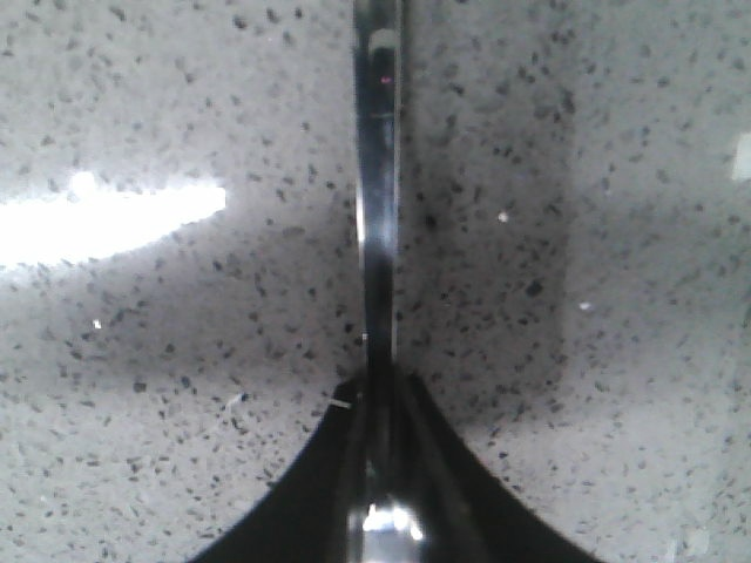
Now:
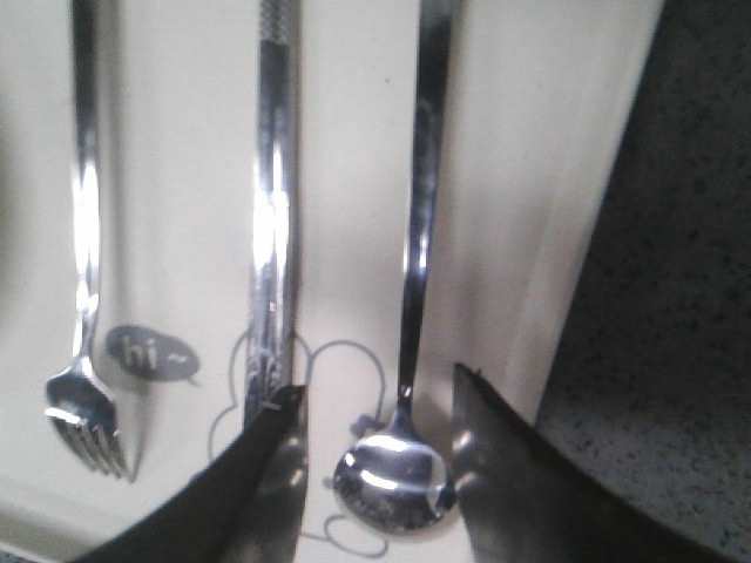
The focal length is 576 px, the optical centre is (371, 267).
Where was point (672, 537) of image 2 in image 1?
on the gripper
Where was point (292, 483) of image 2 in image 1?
on the gripper
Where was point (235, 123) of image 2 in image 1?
out of view
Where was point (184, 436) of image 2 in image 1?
out of view
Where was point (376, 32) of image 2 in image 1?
out of view
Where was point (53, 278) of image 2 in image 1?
out of view
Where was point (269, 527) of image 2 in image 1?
on the gripper
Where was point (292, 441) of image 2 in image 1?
on the gripper
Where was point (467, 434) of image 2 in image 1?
on the gripper
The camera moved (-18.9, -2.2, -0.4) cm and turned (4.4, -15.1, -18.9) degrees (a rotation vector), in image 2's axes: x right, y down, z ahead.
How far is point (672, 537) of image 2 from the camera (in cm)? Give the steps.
Same point in image 1: it moves with the camera, so can't triangulate
Depth by eye ≈ 6.4 cm
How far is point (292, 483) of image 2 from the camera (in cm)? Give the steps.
Same point in image 1: it moves with the camera, so can't triangulate
Depth by eye ≈ 9.6 cm
